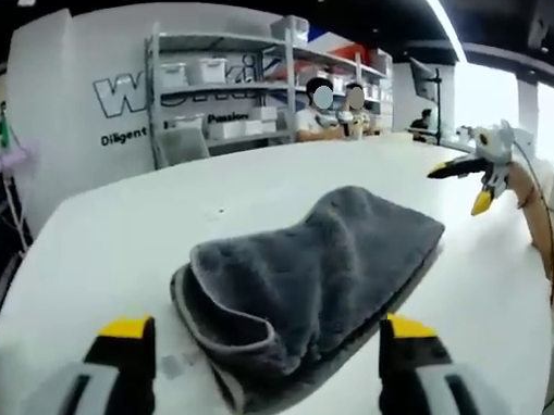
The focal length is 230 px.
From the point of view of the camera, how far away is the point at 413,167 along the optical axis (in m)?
0.745

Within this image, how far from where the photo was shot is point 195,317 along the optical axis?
16.4 cm

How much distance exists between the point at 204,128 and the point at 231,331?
105.88 inches

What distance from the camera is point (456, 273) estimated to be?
0.763 feet

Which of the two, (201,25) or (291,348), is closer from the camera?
(291,348)

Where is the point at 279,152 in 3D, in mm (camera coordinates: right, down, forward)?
(9, -240, 983)

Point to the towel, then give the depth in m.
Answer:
(305, 275), 0.207 m

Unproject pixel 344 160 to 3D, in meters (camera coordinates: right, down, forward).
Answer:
(0.251, -0.177, 0.818)

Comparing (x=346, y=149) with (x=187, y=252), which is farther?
(x=346, y=149)

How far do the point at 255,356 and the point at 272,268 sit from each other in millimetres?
106

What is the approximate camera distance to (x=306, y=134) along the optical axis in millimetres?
1544

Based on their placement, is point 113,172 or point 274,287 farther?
point 113,172

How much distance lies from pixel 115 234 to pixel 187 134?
1.054 m

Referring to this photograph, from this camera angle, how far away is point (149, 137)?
2.087 m

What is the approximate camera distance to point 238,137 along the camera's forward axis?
7.264 ft

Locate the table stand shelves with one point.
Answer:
[229, 89]

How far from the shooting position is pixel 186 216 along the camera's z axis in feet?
1.403

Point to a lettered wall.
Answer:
[87,95]

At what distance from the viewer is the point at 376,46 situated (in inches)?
155.04

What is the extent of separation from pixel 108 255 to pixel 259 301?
11.59 inches
